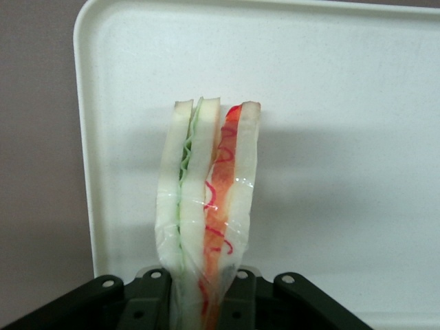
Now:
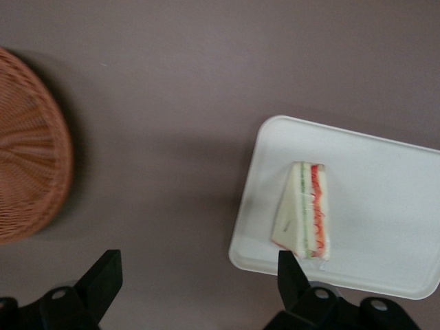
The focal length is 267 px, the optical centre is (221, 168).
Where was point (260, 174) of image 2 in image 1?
[124, 144]
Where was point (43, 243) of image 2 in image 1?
out of view
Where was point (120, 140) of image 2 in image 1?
out of view
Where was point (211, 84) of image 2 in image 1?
out of view
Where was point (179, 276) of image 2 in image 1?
out of view
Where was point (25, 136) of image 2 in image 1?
out of view
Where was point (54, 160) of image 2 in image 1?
out of view
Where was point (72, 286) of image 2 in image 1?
on the gripper
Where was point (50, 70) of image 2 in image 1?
out of view
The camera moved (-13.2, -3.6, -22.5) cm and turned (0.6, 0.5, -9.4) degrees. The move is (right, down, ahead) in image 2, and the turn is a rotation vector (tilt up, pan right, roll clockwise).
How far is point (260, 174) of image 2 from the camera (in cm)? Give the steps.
Match in image 1: (124, 144)
Lens distortion: small
With the camera's turn undone = (124, 144) rotated by (-0.6, -0.5, 9.4) degrees = (126, 131)
Parallax in x = 126 - 260 = -134 px
Pixels from centre = 126 - 221 = -95 px
Depth = (focal length * move right - pixels from centre * move ahead) / parallax = (267 * (-13.2) - (-95) * (-22.5)) / (-134) = (-3524.4 - 2137.5) / (-134) = -5661.9 / (-134) = 42.3 cm
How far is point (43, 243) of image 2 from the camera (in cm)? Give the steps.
Match in image 1: out of view, so can't triangulate
Depth ≈ 44.8 cm
